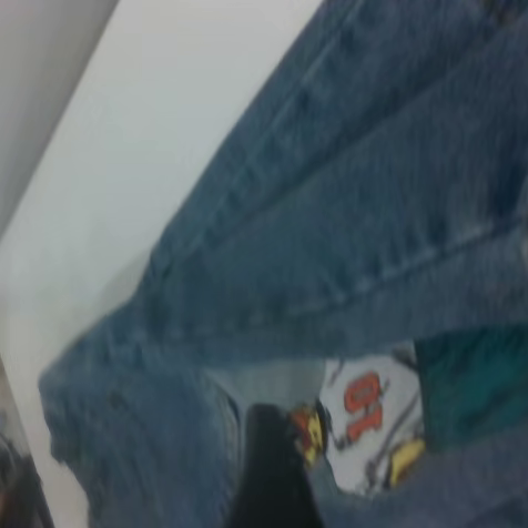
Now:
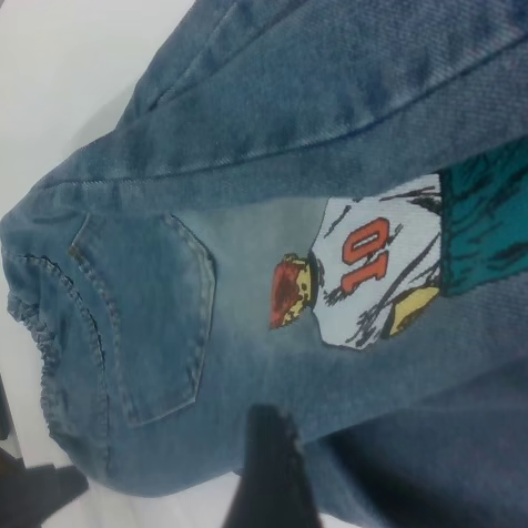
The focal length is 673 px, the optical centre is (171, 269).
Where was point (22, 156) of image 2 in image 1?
[57, 306]
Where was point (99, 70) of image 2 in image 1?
[118, 236]
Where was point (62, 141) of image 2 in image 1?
[92, 294]
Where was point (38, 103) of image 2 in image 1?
[68, 261]
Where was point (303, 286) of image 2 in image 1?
[314, 433]
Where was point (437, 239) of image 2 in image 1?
[418, 395]
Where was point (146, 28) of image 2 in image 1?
[155, 204]
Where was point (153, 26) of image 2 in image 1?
[161, 203]
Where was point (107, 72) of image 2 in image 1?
[125, 238]
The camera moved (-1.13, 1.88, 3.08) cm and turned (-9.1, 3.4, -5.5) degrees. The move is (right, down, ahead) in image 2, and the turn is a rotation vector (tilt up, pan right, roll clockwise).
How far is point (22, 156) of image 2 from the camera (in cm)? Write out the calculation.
Same point in image 1: (57, 306)
Lens distortion: small
Corrected for the turn = (57, 306) rotated by (9.1, -3.4, 5.5) degrees = (17, 185)
Disparity in y = 185 − 156 = 29 px
Pixels from centre = 185 − 269 = -84 px
Depth = (focal length × move down − pixels from centre × move ahead) / disparity = (673 × 1.88 − (-84) × 3.08) / 29 = (1265.24 − (-258.72)) / 29 = 1523.96 / 29 = 52.6 cm
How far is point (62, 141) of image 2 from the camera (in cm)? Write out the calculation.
Same point in image 1: (92, 294)
Lens distortion: small
Corrected for the turn = (92, 294) rotated by (9.1, -3.4, 5.5) degrees = (54, 177)
Disparity in y = 177 − 141 = 36 px
Pixels from centre = 177 − 269 = -92 px
Depth = (focal length × move down − pixels from centre × move ahead) / disparity = (673 × 1.88 − (-92) × 3.08) / 36 = (1265.24 − (-283.36)) / 36 = 1548.6 / 36 = 43.0 cm
